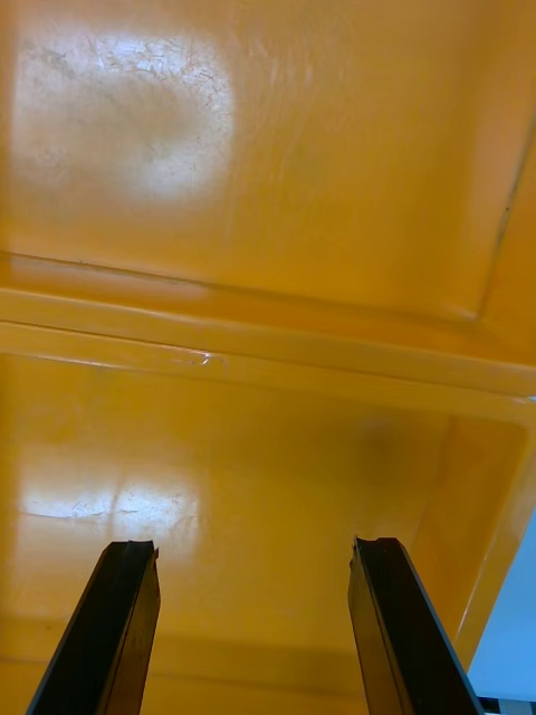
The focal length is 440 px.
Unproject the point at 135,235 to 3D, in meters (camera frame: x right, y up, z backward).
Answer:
(-0.068, 0.062, -0.245)

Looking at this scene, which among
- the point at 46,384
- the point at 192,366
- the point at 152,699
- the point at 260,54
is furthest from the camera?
the point at 152,699

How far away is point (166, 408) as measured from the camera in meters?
0.27

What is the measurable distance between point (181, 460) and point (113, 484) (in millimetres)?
49

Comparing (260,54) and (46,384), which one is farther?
(46,384)

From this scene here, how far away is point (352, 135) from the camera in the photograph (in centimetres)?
23.2

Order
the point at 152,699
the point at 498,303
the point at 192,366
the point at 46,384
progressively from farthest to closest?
the point at 152,699 → the point at 46,384 → the point at 498,303 → the point at 192,366

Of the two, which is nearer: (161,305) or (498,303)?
(161,305)

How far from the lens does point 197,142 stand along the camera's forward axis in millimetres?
232

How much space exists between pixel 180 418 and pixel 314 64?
211 mm

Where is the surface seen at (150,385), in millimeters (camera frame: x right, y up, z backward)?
(-66, -24, -269)

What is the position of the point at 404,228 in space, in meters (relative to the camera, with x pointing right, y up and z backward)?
(0.083, 0.066, -0.245)

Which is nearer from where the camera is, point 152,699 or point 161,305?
point 161,305

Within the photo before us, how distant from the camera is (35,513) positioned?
0.962 feet

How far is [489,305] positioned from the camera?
25.2 cm

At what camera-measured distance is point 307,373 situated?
20.0 cm

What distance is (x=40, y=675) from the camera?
31.2 centimetres

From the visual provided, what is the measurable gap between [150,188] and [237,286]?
7.1 centimetres

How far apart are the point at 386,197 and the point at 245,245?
0.08 m

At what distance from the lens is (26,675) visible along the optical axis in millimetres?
312

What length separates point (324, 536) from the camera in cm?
30.1

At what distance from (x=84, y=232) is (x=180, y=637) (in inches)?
11.61

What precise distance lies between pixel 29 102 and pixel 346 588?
14.30 inches
